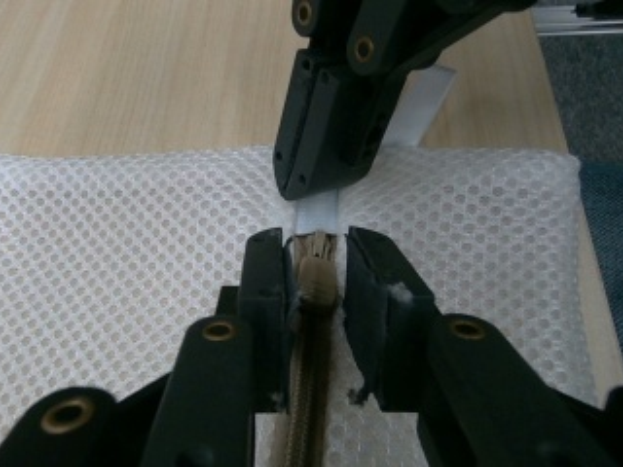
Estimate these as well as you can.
The point at <4, 172> is how far from the tan zipper located at <310, 329>? 123 millimeters.
Range to the tan zipper located at <310, 329>? 103 millimeters.
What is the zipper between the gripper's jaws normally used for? It is used to open and close an item such as a bag or garment.
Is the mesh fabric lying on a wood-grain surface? Yes, the mesh fabric is lying on a wood-grain surface.
How far is the zipper slider located at <316, 275> from where the picture was taken? 104 millimeters.
I need to know which of the point at <446, 345> and the point at <522, 65> is farther from the camera. The point at <522, 65>.
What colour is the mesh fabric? White
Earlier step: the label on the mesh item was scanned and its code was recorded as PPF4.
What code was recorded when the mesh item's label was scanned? The recorded code was PPF4.
